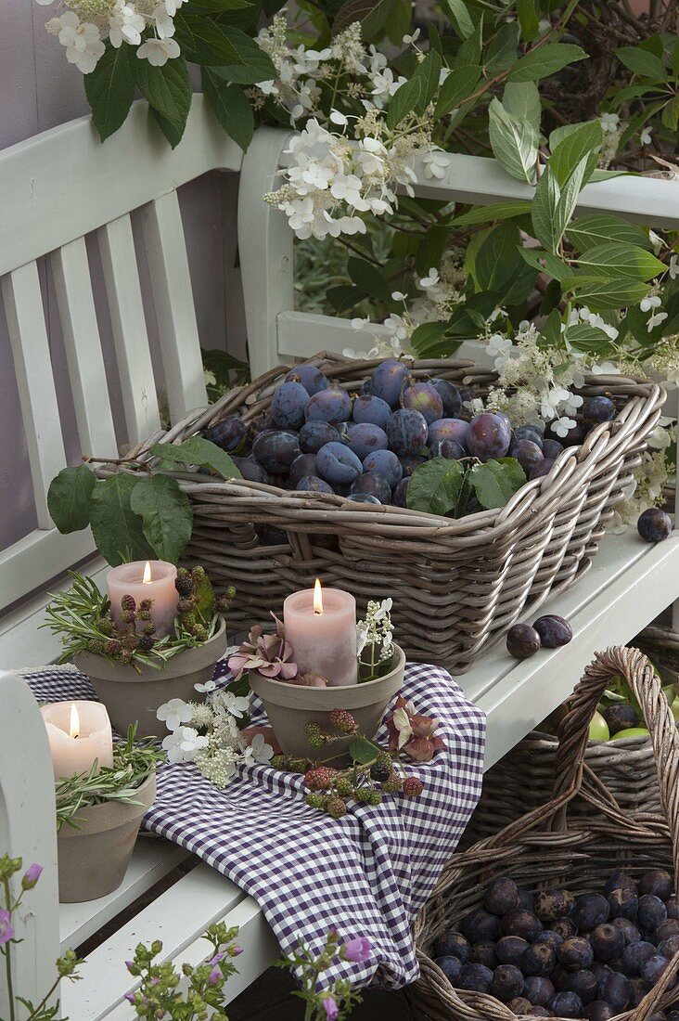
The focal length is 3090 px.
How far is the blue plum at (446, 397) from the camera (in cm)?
285.5
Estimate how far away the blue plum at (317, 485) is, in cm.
268.4
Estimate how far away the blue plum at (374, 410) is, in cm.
278.4
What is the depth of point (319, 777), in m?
2.504
